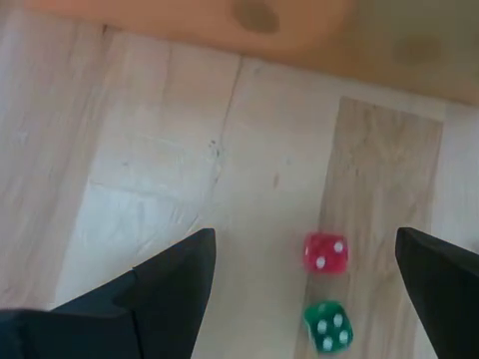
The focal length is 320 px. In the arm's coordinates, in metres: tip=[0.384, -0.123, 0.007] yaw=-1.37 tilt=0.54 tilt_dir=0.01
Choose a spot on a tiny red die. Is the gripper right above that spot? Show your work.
Tiny red die: pixel (324, 244)
Spot straight below the gripper: (309, 239)
Offset right in the image ~ 0.006 m
Offset up in the image ~ -0.002 m
Image right, in the arm's axes = (cos(yaw), sin(yaw)) = (cos(-1.37), sin(-1.37)) = (0.199, -0.980)
Image up, in the arm's axes = (-sin(yaw), cos(yaw)) = (0.980, 0.199)
Move = offset right * image right + offset up * image up = 0.006 * (0.199, -0.980) + (-0.002) * (0.980, 0.199) = (-0.001, -0.006) m
Target = tip + move = (0.384, -0.123) + (-0.001, -0.006) = (0.383, -0.129) m
Distance to move = sqrt((-0.001)**2 + (-0.006)**2) = 0.006 m
Lined up (within 0.02 m)? 0.006 < 0.02, so yes
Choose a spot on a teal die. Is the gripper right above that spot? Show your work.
Teal die: pixel (326, 320)
Spot straight below the gripper: (309, 239)
Offset right in the image ~ 0.006 m
Offset up in the image ~ -0.028 m
Image right, in the arm's axes = (cos(yaw), sin(yaw)) = (cos(-1.37), sin(-1.37)) = (0.199, -0.980)
Image up, in the arm's axes = (-sin(yaw), cos(yaw)) = (0.980, 0.199)
Move = offset right * image right + offset up * image up = 0.006 * (0.199, -0.980) + (-0.028) * (0.980, 0.199) = (-0.026, -0.011) m
Target = tip + move = (0.384, -0.123) + (-0.026, -0.011) = (0.358, -0.134) m
Distance to move = sqrt((-0.026)**2 + (-0.011)**2) = 0.028 m
Lined up (within 0.02 m)? 0.028 >= 0.02, so no
